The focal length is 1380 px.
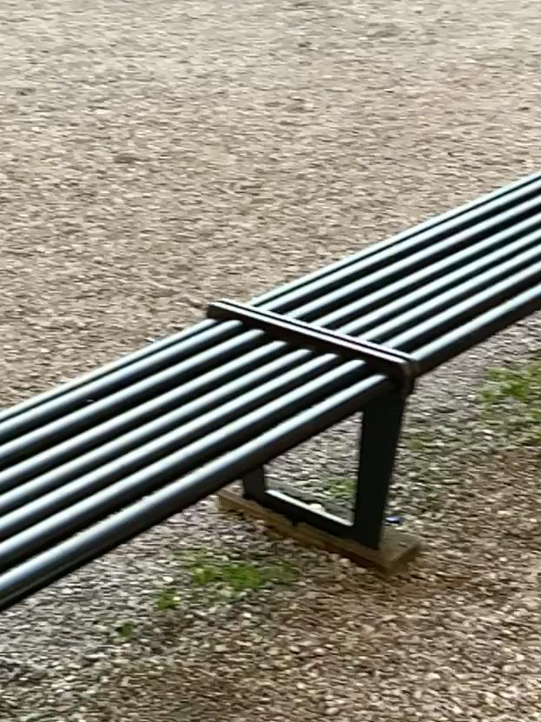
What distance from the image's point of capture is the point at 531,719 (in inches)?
95.2

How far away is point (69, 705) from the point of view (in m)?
2.49

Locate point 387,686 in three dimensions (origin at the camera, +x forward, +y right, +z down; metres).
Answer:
(2.53, 0.22, 0.60)

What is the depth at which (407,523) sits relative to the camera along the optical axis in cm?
305

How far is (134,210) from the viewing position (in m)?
4.99

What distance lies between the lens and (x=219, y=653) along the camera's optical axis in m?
2.64

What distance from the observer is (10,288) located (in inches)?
176

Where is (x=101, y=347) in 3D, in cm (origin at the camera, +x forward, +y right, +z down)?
(412, -50, -4)

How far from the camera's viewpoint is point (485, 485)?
322 centimetres

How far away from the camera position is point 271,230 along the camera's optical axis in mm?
4815

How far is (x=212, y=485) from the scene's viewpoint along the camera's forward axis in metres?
2.43
